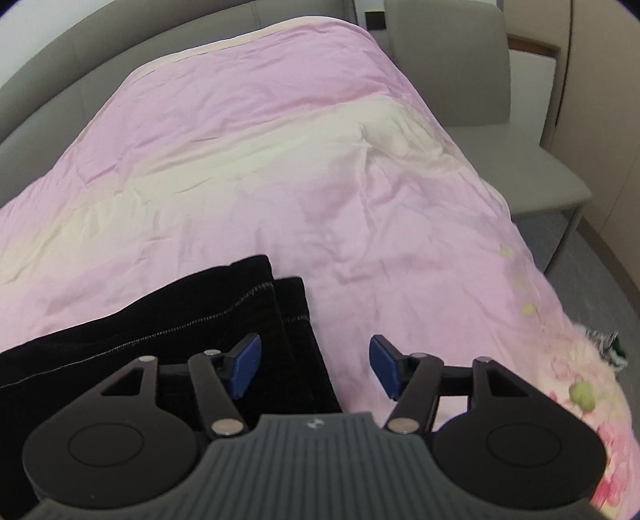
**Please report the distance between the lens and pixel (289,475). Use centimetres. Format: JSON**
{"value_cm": 4.3}

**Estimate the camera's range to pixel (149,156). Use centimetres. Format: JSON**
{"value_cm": 46.9}

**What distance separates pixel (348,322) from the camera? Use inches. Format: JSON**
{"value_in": 9.4}

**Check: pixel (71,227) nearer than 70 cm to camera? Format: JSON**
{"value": true}

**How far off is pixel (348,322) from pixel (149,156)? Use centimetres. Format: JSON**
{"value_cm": 48.1}

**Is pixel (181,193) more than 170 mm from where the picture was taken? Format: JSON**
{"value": true}

